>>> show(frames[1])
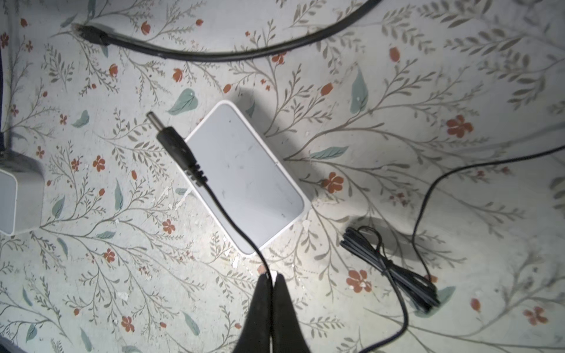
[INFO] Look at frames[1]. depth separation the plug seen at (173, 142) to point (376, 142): 6.7 cm
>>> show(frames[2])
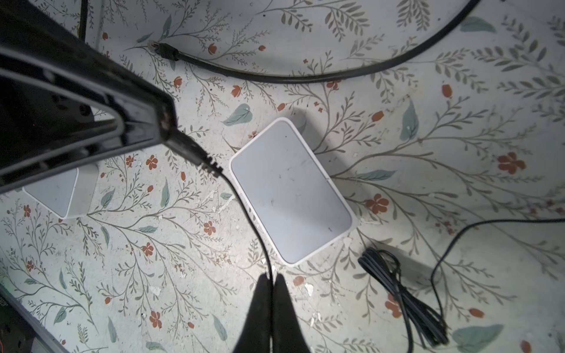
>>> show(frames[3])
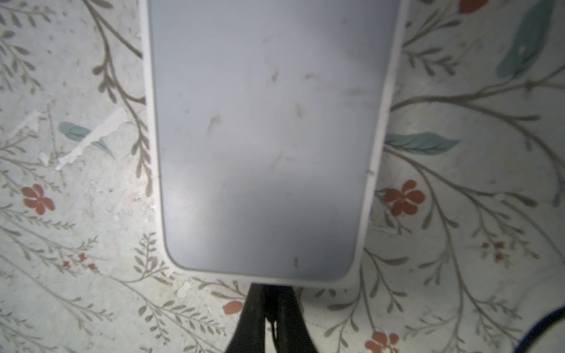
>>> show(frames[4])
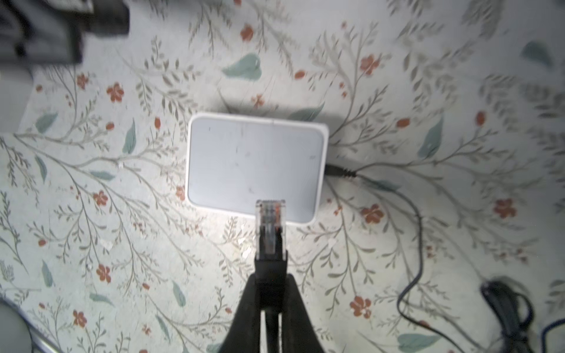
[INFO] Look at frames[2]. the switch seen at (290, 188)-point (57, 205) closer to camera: The switch seen at (290, 188)
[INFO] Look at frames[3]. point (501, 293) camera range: 9.3 cm
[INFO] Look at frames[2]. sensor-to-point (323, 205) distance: 15.5 cm
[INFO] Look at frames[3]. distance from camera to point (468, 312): 9.6 cm
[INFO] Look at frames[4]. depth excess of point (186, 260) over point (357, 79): 3.8 cm
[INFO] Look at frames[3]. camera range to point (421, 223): 8.6 cm
